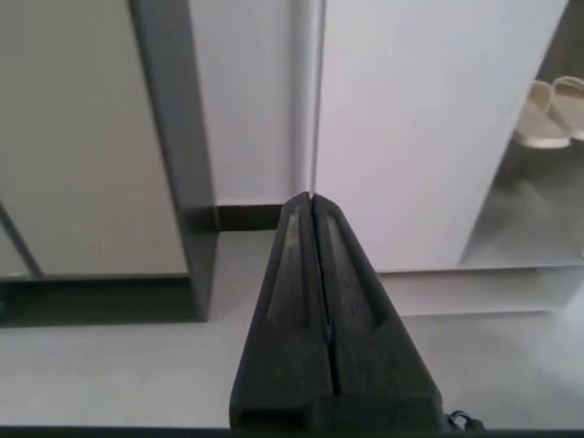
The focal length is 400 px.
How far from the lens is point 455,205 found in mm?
568

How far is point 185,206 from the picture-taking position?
1.888 feet

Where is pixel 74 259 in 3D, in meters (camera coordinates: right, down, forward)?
(-0.329, 0.062, 0.591)

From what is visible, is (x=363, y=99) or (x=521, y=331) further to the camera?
(x=521, y=331)

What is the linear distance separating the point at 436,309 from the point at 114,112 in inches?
23.86

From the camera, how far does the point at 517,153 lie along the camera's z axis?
0.816 metres

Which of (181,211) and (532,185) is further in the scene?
(532,185)

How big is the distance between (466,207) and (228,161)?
456 mm

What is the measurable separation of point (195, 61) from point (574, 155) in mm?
656

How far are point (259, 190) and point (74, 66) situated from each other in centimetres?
47.9

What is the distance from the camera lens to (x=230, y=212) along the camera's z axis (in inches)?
34.66

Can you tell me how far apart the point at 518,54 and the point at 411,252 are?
0.986ft

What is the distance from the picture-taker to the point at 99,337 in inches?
26.96

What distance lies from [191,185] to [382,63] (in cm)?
33.9

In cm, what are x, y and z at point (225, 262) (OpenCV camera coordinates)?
(-14.0, 9.1, 83.4)

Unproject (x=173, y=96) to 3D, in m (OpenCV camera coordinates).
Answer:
(-0.156, -0.160, 0.519)

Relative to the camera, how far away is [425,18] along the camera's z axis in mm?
416

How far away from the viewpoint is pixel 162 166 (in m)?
0.504

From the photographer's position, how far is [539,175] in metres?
0.766

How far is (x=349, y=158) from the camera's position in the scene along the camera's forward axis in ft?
1.698
